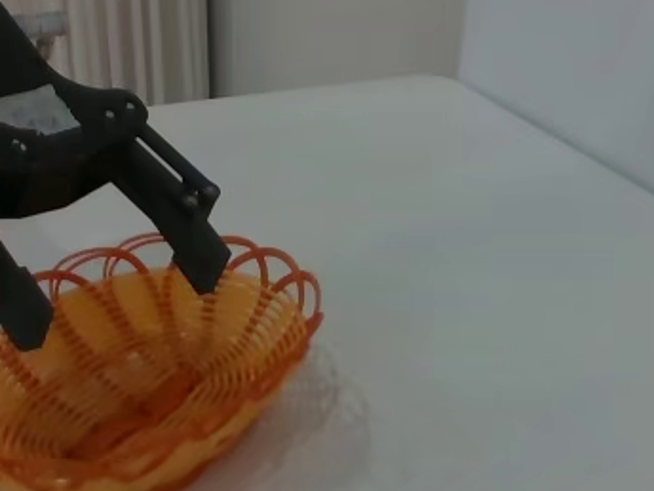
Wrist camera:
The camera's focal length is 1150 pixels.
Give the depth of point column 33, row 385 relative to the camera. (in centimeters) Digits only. 46.3
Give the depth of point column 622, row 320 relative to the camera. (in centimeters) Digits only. 55.0
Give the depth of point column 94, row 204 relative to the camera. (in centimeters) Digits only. 65.9
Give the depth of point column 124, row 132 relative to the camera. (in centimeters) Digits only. 38.9
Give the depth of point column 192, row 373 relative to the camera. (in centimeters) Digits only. 47.9
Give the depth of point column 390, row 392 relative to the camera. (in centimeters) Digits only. 48.6
